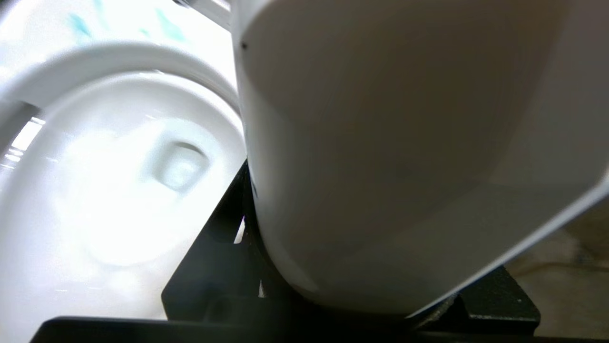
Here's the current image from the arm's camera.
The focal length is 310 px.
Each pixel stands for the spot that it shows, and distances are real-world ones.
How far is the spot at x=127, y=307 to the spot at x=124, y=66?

approx. 29.7 centimeters

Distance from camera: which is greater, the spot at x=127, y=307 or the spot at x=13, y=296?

the spot at x=127, y=307

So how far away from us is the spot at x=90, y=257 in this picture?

approx. 38.2 centimeters

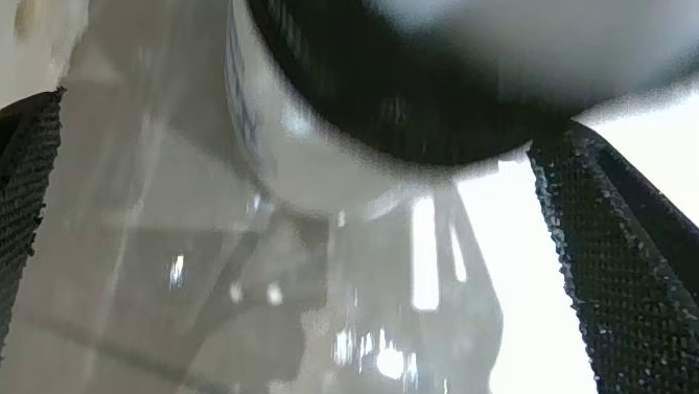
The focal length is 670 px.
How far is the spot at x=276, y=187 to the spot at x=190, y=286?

approx. 4.6 centimeters

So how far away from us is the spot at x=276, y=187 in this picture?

approx. 23.6 centimeters

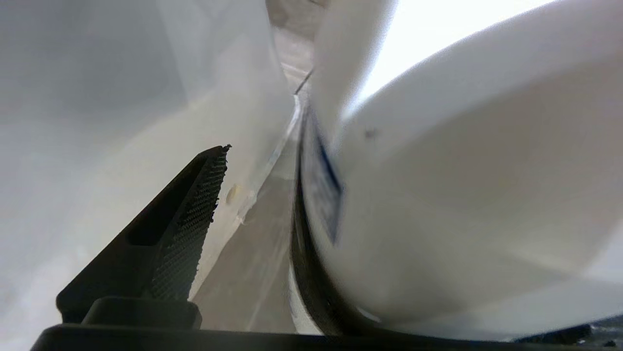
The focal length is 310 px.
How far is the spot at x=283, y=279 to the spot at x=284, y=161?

approx. 10.4 centimeters

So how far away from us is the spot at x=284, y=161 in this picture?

approx. 28.5 centimeters

